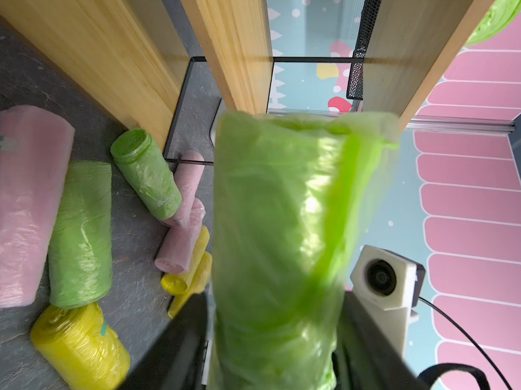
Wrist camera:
Input: Scanning the photo from the right edge inward, does the pale pink roll located at (x=177, y=250) show up earlier than the yellow roll located at (x=72, y=337)?
Output: yes
Input: Relative to the green roll located at (x=141, y=163), is a rightward gripper move in the camera view a move toward or away from it?
Output: away from
Input: Quick one, camera's view: which side of the green roll located at (x=141, y=163) is farther from the gripper, left or right?
Output: left
Input: In a left-to-right scan of the image, is the pale pink roll located at (x=177, y=250) met after or before the midpoint?
Output: before
Input: With a gradient filter shading the upper part of the frame, which of the yellow roll located at (x=72, y=337) or the green roll located at (x=141, y=163) receives heavier shading?
Output: the green roll
